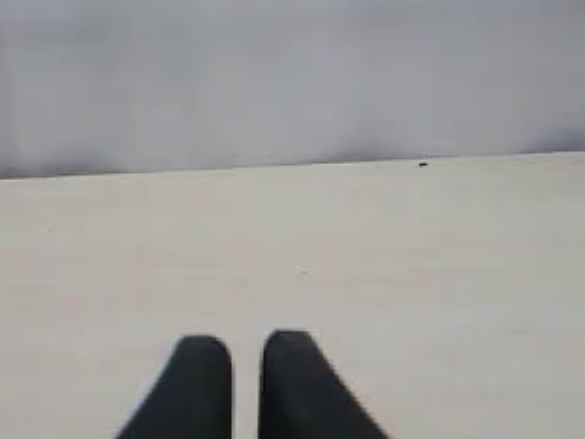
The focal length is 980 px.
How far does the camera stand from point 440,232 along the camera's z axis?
25.53 inches

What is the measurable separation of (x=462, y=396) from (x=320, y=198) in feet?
0.778

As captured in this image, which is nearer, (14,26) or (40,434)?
(40,434)

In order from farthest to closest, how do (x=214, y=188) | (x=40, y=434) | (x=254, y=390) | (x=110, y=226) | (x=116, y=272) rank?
1. (x=214, y=188)
2. (x=110, y=226)
3. (x=116, y=272)
4. (x=40, y=434)
5. (x=254, y=390)

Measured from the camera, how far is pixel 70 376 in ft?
1.673

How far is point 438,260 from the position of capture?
2.020ft

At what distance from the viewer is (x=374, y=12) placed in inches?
27.51

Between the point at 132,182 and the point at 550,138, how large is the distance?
31.4 cm

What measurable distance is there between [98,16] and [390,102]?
0.731 feet

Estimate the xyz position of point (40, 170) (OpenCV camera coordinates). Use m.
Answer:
(-0.195, -0.038, 0.750)

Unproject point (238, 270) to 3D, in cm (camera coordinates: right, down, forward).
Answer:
(-3.3, 3.1, 60.6)

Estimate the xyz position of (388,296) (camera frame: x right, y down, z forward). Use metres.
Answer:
(0.055, 0.044, 0.578)

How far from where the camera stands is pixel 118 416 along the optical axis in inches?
18.87

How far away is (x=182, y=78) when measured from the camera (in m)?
0.717

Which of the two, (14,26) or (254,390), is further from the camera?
(14,26)

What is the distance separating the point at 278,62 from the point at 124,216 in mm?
159

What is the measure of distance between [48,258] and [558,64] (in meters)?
0.386

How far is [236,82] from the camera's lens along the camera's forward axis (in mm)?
720

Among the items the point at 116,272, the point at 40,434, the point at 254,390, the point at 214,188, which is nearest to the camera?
the point at 254,390

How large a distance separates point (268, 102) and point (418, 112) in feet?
0.366

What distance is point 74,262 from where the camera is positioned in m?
0.620

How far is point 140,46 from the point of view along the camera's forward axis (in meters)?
0.704

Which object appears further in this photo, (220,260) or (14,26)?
(14,26)
